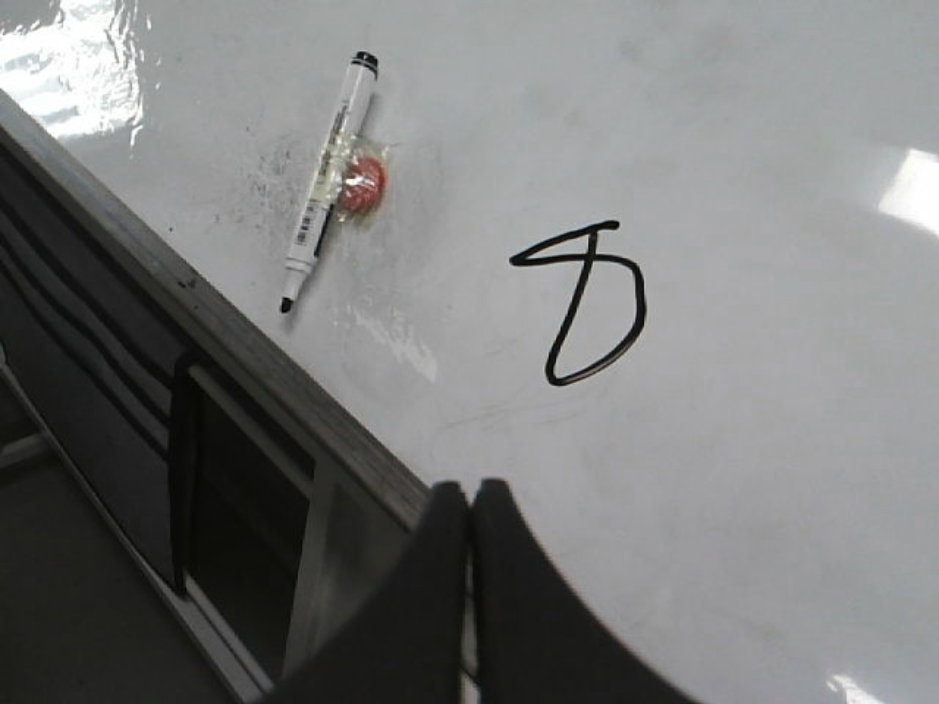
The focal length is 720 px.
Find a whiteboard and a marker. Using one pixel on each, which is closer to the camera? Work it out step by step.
Whiteboard: pixel (728, 487), depth ≈ 27.2 cm
Marker: pixel (360, 79), depth ≈ 37.7 cm
Depths: 27.2 < 37.7
Closer to the camera: whiteboard
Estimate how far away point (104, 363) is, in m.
0.617
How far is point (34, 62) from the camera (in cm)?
52.3
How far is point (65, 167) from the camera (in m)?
0.468
